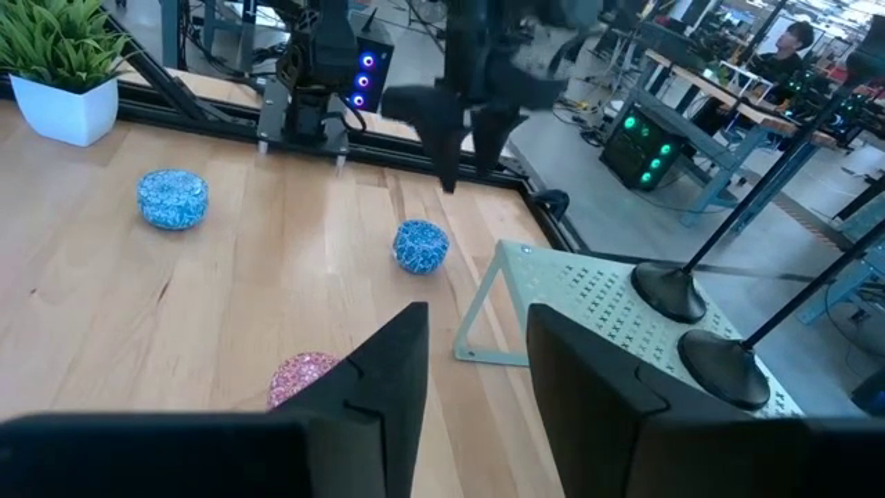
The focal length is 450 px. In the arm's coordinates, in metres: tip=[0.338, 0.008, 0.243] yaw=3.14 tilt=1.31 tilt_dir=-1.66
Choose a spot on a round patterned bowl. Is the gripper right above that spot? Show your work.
Round patterned bowl: pixel (306, 367)
Going straight down, the gripper lands: below the picture
Offset right in the picture ≈ -0.049 m
Offset up in the picture ≈ 0.139 m
Picture right, in the arm's axes = (cos(yaw), sin(yaw)) = (cos(3.14), sin(3.14)) = (-1.000, 0.002)
Picture up, in the arm's axes = (-sin(yaw), cos(yaw)) = (-0.002, -1.000)
Move = offset right · picture right + offset up · picture up = -0.049 · (-1.000, 0.002) + 0.139 · (-0.002, -1.000) = (0.049, -0.139) m
New position = tip + move = (0.338, 0.008) + (0.049, -0.139) = (0.387, -0.131) m
Length of the move = √(0.049² + (-0.139)²) = 0.147 m
Lined up (within 0.02 m)? 0.147 ≥ 0.02, so no
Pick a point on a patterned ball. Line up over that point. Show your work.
Patterned ball: pixel (173, 191)
Going straight down, the gripper lands: below the picture
Offset right in the picture ≈ -0.219 m
Offset up in the picture ≈ 0.308 m
Picture right, in the arm's axes = (cos(yaw), sin(yaw)) = (cos(3.14), sin(3.14)) = (-1.000, 0.002)
Picture up, in the arm's axes = (-sin(yaw), cos(yaw)) = (-0.002, -1.000)
Move = offset right · picture right + offset up · picture up = -0.219 · (-1.000, 0.002) + 0.308 · (-0.002, -1.000) = (0.218, -0.308) m
New position = tip + move = (0.338, 0.008) + (0.218, -0.308) = (0.556, -0.300) m
Length of the move = √(0.218² + (-0.308)²) = 0.377 m
Lined up already (within 0.02 m)? 0.377 ≥ 0.02, so no
